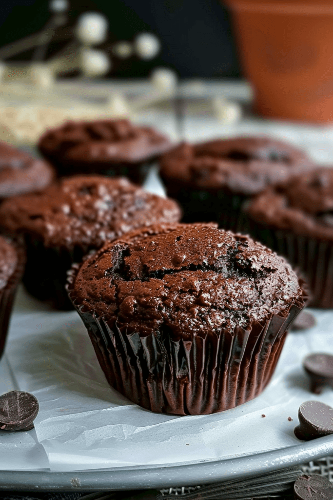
Question: Estimate how far from the lens the dark brown paper liner at x=189, y=363 is.
Answer: The camera is 26 cm from the dark brown paper liner at x=189, y=363.

Question: Need depth of the blurred white flower at x=91, y=28 from the camera.
Answer: Estimated at 53 cm.

Question: Please tell me the depth of the chocolate muffin at x=187, y=315 as seen from the camera.
Answer: Looks like 26 cm.

